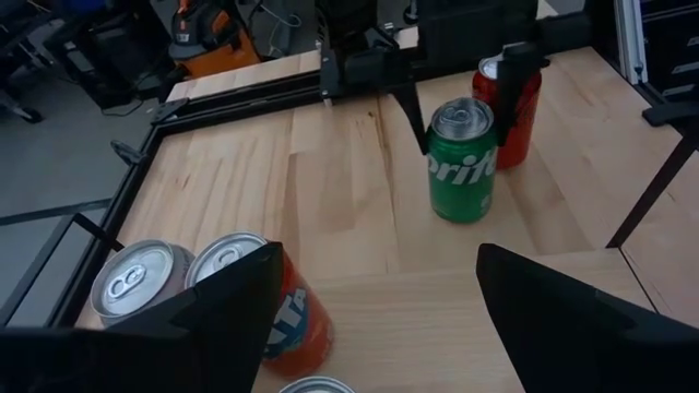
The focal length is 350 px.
**Is the green can @ (x=462, y=140) small enough across to fit a 3 cm opening? Answer yes or no.**
no

**Could you work out the distance between the red can @ (x=513, y=152) and the green can @ (x=462, y=140)? (in centimetres)**
13.2 cm

**Is the green can @ (x=462, y=140) nearer to the camera than the red can @ (x=513, y=152), or the other way round?**
the green can

**Give an estimate of the overall length of the green can @ (x=462, y=140). (in centimetres)**
12.8 cm

